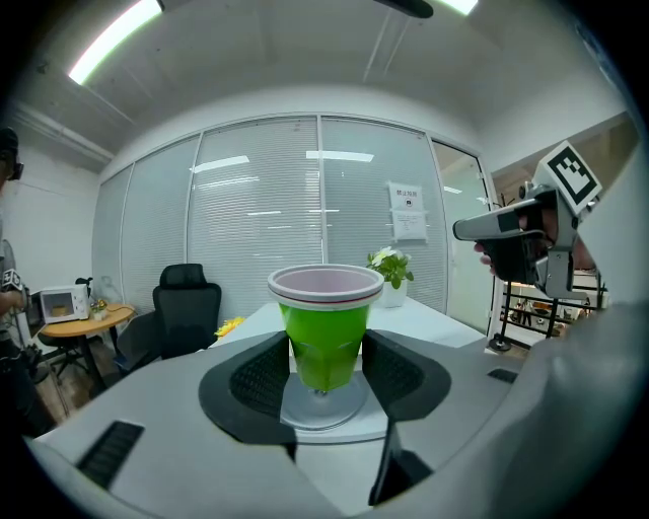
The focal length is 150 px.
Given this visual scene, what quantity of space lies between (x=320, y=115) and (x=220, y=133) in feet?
3.10

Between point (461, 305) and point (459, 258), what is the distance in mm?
515

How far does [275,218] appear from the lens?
3.514ft

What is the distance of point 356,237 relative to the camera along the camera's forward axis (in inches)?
43.96

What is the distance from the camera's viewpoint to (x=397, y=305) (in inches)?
13.87

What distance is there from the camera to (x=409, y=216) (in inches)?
45.39

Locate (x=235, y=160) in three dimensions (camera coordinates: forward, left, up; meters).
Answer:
(1.045, 0.729, 0.794)

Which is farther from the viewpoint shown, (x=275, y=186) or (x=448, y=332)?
(x=275, y=186)

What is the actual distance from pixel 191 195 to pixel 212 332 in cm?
112.5

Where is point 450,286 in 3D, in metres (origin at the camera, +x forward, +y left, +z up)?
(1.188, -1.194, -0.284)

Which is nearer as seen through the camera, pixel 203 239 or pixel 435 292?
pixel 203 239

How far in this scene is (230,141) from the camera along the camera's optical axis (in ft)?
3.41

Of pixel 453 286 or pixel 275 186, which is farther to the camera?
pixel 453 286

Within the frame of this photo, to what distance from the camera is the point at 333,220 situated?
1.10m

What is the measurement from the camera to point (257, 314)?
1.171ft

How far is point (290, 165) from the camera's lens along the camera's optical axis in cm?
108.4

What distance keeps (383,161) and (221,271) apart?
1.59 meters

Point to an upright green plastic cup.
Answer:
[326, 318]
